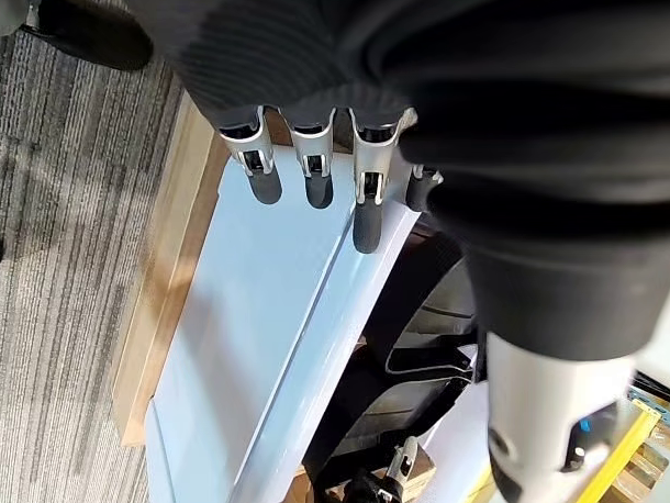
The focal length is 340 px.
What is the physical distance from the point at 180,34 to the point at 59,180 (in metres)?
0.601

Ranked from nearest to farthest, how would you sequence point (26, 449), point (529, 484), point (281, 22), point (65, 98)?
point (281, 22) → point (529, 484) → point (65, 98) → point (26, 449)

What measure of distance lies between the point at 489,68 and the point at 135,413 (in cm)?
60.9

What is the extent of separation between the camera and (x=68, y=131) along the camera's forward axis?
1.683ft

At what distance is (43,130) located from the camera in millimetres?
501

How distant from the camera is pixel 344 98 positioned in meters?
0.082

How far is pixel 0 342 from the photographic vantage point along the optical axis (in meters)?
0.575

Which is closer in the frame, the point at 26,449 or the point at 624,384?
the point at 624,384

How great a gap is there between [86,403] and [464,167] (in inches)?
34.30

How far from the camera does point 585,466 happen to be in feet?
0.250

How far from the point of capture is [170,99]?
0.552m

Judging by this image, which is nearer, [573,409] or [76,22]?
[573,409]

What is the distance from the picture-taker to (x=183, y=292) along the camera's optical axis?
460 millimetres

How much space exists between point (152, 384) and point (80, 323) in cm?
23.7

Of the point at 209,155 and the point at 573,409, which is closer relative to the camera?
the point at 573,409

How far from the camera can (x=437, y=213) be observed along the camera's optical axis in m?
0.072

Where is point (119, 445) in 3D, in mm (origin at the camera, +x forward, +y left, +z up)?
(749, 482, -434)

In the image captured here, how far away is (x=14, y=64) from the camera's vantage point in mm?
463

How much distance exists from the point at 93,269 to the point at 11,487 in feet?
1.718

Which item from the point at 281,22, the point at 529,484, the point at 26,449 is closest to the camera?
the point at 281,22

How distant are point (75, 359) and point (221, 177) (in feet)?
1.643

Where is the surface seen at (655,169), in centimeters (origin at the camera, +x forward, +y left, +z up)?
(4.4, -4.1, 1.0)

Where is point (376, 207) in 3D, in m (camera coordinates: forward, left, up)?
(0.153, -0.018, 0.019)
